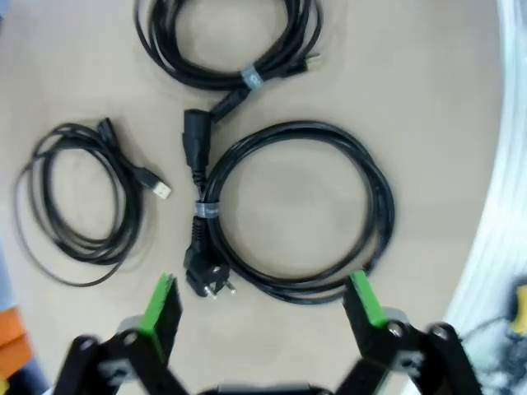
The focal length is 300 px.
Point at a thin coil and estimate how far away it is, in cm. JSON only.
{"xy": [124, 218], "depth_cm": 25.8}
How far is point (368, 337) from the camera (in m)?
0.103
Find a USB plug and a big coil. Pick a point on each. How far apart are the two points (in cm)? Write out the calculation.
USB plug: pixel (158, 186), depth ≈ 25.3 cm
Big coil: pixel (383, 206), depth ≈ 22.7 cm
Offset across the image ≈ 19.0 cm
Depth offset = 25.3 - 22.7 = 2.6 cm
Straight-line distance = sqrt(offset across the image^2 + depth offset^2) = sqrt(19.0^2 + 2.6^2) = 19.2 cm
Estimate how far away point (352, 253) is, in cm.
24.7
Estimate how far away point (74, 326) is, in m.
0.335
